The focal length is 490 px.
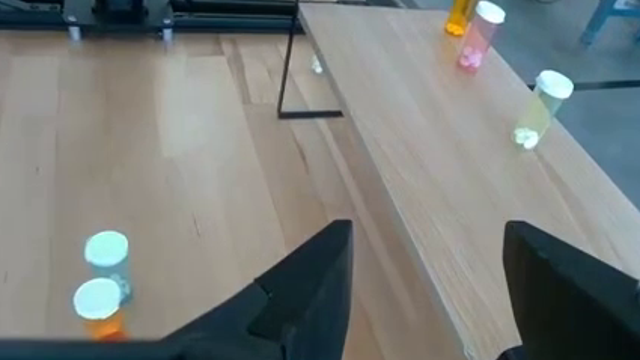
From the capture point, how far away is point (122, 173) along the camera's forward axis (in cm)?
49.0

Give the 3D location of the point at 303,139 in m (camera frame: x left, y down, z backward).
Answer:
(0.017, -0.048, -0.571)

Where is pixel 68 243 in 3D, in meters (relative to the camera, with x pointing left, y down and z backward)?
(0.206, 0.052, -0.427)

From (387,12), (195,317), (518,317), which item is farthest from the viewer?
(387,12)

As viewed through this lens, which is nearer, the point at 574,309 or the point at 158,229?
the point at 574,309

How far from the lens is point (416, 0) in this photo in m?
2.875

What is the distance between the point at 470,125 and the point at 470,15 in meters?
0.164

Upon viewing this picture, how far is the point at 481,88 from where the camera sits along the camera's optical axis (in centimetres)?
43.1

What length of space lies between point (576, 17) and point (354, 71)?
143.90 inches

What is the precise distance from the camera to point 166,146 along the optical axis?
20.72 inches

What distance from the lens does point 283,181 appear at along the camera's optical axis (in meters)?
0.516

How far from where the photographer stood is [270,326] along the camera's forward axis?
65 mm

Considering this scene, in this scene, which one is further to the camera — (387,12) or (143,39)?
(143,39)

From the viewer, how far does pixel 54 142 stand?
0.505 m

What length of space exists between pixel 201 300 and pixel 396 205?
0.192 metres

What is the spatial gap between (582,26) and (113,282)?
146.10 inches

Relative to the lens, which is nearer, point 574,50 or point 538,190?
point 538,190

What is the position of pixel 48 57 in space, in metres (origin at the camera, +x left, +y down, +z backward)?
(0.315, -0.144, -0.598)

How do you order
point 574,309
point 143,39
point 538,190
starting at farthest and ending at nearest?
point 143,39
point 538,190
point 574,309

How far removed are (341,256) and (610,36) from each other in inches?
152.18

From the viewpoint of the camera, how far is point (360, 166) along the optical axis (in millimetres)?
553

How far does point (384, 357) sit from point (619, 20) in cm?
407.1

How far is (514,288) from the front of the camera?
0.094 m
